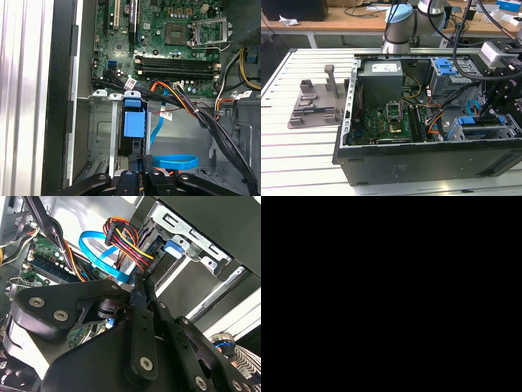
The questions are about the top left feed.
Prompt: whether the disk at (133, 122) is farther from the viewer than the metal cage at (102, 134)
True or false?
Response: false

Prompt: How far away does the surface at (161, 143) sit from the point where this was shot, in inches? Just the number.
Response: 12.8

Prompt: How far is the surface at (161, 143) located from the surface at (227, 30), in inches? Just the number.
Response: 9.6

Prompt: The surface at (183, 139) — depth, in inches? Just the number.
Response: 12.8

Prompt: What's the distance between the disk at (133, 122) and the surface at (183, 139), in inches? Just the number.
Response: 7.7

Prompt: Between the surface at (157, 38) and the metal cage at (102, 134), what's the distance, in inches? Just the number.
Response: 8.6

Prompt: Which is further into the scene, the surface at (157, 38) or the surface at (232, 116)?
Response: surface at (157, 38)

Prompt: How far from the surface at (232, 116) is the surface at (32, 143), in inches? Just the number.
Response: 14.5

